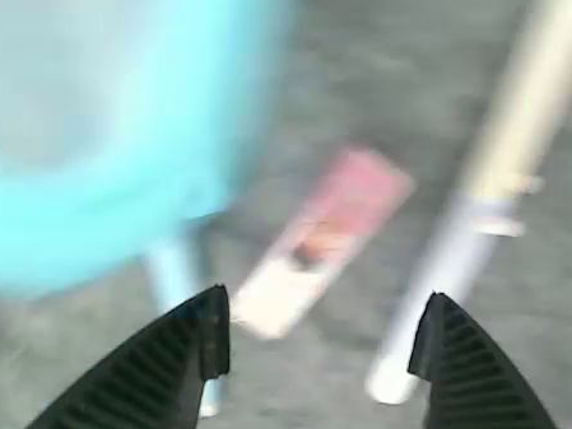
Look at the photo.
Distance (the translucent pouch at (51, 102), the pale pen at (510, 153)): 125 millimetres.
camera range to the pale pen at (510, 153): 159 millimetres.
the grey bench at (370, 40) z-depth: 149 millimetres.
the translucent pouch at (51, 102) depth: 154 millimetres.
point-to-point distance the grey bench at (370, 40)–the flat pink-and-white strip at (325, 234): 52 millimetres.
